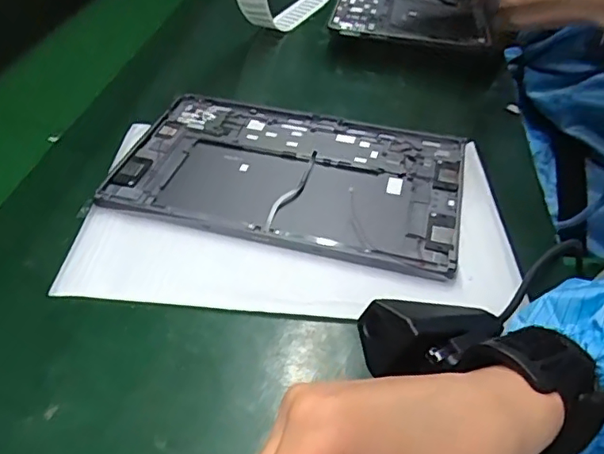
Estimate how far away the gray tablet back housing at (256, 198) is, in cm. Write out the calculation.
Edge pixels: (98, 187), (458, 259)
Physical size ≈ 28.7 cm
Size in the image = √((458 − 98)² + (259 − 187)²) = 367 px
Focal length ≈ 560 px
Distance from the camera = focal length × physical size / size in the image = 560 × 28.7 / 367 = 43.8 cm
